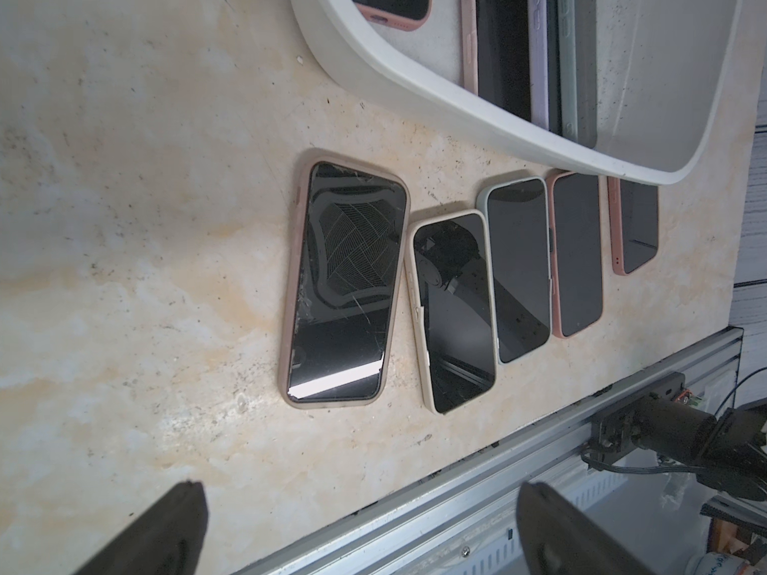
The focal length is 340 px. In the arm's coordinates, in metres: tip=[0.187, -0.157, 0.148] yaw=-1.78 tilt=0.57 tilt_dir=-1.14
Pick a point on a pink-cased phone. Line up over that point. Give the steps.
Pink-cased phone: pixel (381, 18)
Going straight down, the gripper lands at: (253, 356)
Gap right in the image ≈ 0.084 m
Gap up in the image ≈ 0.196 m
Image right, in the arm's axes = (cos(yaw), sin(yaw)) = (cos(-1.78), sin(-1.78)) = (-0.208, -0.978)
Image up, in the arm's axes = (-sin(yaw), cos(yaw)) = (0.978, -0.208)
Move = gap right × image right + gap up × image up = 0.084 × (-0.208, -0.978) + 0.196 × (0.978, -0.208) = (0.174, -0.123) m
New position = tip + move = (0.187, -0.157) + (0.174, -0.123) = (0.361, -0.280) m
Distance to move = √(0.174² + (-0.123)²) = 0.213 m
Lined up before moving (within 0.02 m)? 0.213 ≥ 0.02, so no
